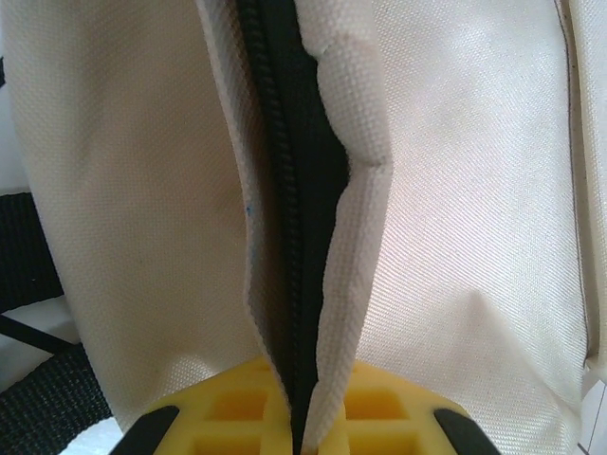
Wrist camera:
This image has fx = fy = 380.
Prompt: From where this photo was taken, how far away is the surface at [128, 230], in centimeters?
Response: 9.4 centimeters, roughly.

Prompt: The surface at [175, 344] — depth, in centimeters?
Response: 10.1 centimeters.

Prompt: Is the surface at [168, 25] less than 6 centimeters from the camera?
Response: No.

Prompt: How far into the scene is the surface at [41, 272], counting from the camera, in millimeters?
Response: It's 94 millimeters away.

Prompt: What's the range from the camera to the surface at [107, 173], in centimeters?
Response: About 9.2 centimeters from the camera.

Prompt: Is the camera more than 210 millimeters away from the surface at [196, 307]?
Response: No.

